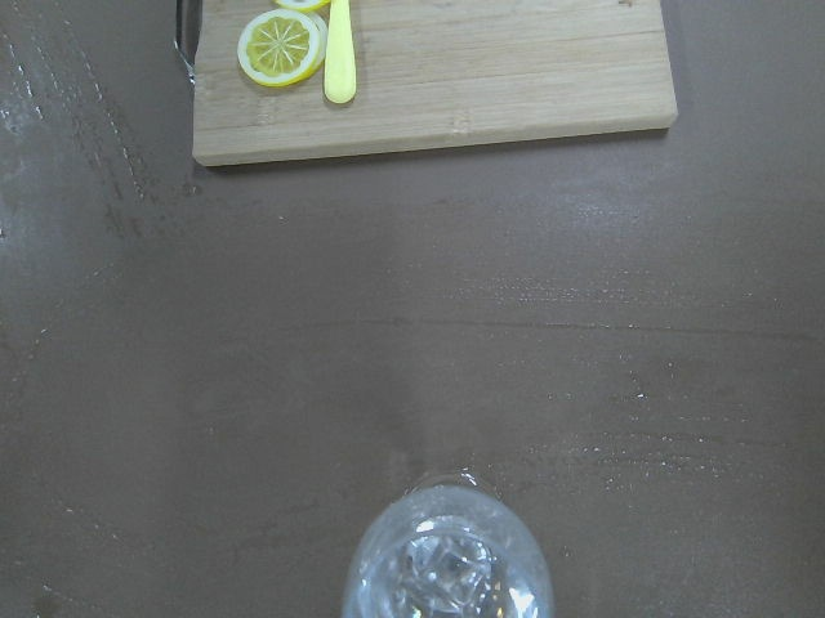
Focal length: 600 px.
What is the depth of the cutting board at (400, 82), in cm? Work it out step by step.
Physical span ≈ 32.7 cm
Opposite edges: (196, 82), (670, 82)
Span in pixels = 670 - 196 = 474 px
Depth = focal length × physical span / span in pixels = 600 × 32.7 / 474 = 41.4 cm
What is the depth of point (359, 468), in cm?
37.8
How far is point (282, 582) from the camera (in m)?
0.367
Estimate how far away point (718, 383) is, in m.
0.372
